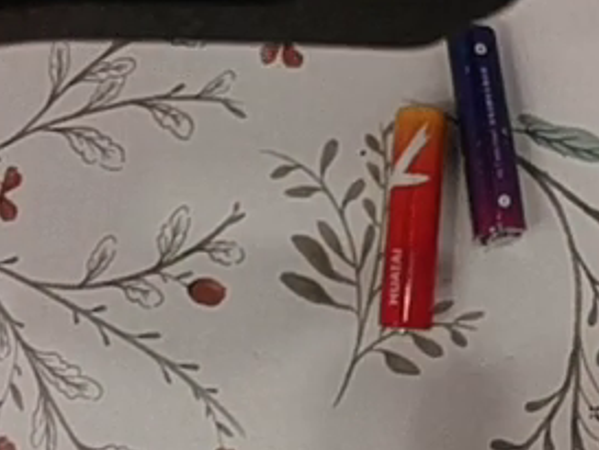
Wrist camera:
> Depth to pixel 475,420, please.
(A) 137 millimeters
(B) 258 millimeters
(A)
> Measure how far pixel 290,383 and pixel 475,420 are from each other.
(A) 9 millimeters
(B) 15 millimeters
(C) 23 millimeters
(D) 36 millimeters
(D)
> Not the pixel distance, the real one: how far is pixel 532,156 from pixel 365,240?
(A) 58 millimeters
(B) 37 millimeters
(B)
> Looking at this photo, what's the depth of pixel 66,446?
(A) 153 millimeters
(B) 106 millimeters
(A)
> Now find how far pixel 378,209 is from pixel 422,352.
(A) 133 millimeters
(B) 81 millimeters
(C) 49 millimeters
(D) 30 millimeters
(D)
